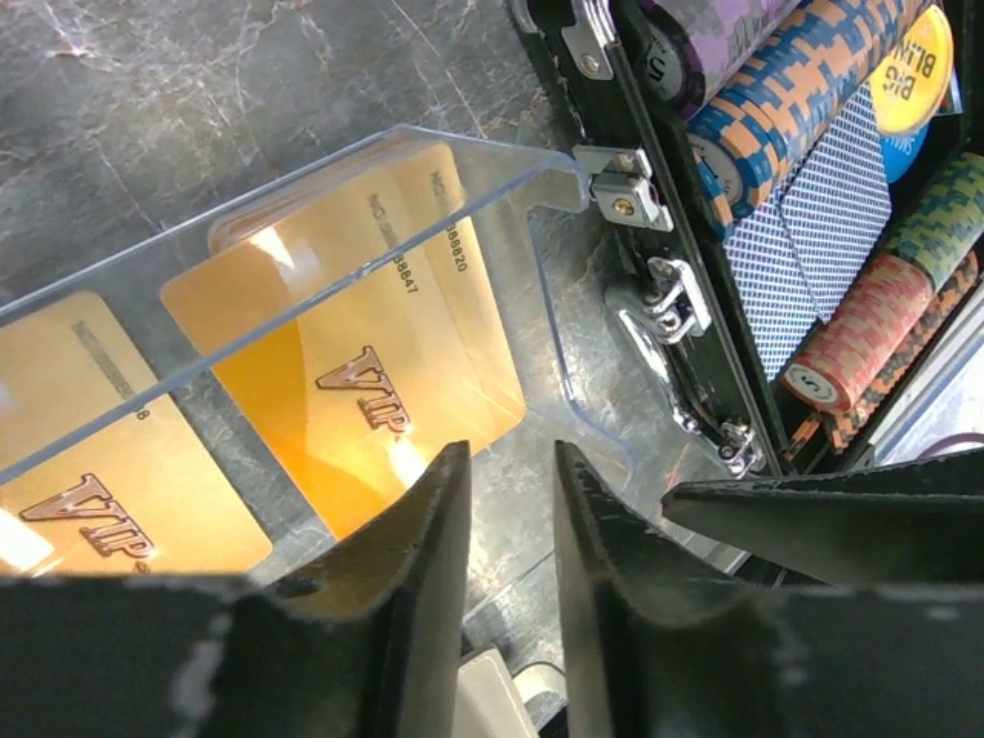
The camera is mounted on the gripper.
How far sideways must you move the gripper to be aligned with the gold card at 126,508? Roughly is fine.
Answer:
For the fingers to line up with the gold card at 126,508, the hand should shift 0.09 m left.
